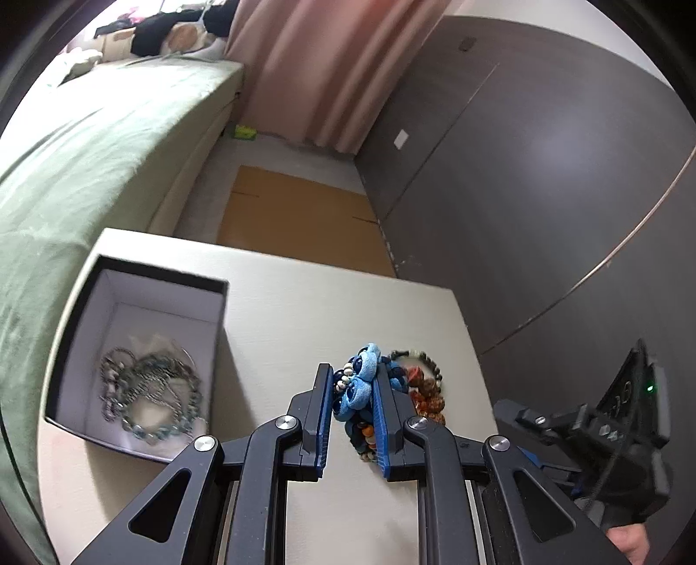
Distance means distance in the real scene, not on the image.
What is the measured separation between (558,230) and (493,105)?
0.494 meters

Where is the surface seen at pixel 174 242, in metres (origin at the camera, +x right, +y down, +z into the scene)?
(-0.166, -0.056, 0.211)

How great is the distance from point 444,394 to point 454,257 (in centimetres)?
61.1

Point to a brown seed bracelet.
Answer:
(429, 393)

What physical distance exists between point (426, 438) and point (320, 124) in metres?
1.550

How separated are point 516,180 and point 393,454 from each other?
2.497ft

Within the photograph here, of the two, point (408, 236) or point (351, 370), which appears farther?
point (408, 236)

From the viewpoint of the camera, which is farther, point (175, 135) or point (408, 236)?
point (408, 236)

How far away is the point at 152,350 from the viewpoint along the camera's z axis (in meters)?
0.149

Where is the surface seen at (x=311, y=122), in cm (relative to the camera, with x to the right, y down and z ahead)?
(-20.9, -97.4, 120.5)

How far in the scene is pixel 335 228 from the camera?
41.43 inches

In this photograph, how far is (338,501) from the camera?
155 millimetres

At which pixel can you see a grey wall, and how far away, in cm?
(544, 174), 48.5 cm

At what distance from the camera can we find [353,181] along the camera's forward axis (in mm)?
1354

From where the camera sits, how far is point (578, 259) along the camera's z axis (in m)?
0.419

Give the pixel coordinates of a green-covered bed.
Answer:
[78, 165]

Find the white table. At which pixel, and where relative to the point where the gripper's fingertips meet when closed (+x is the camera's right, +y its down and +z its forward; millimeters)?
(279, 300), offset (-63, -36, 103)

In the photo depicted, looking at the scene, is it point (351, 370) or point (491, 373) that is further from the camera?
point (491, 373)

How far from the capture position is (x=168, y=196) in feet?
1.515

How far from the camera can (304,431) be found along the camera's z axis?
0.246 feet

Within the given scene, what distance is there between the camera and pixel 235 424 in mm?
160
